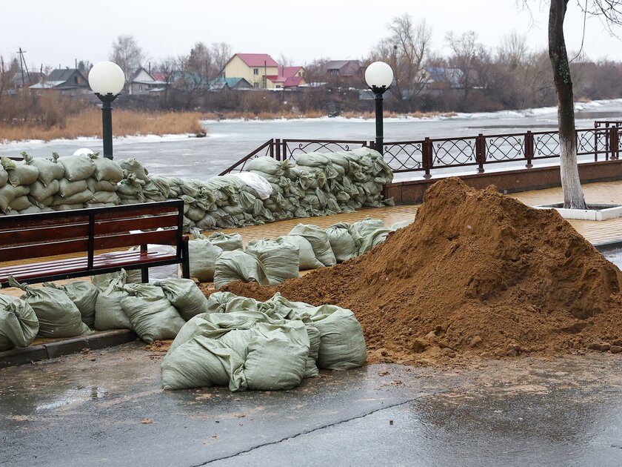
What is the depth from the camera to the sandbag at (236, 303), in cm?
685.9
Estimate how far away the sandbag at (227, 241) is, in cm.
996.5
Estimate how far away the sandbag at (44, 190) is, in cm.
1168.8
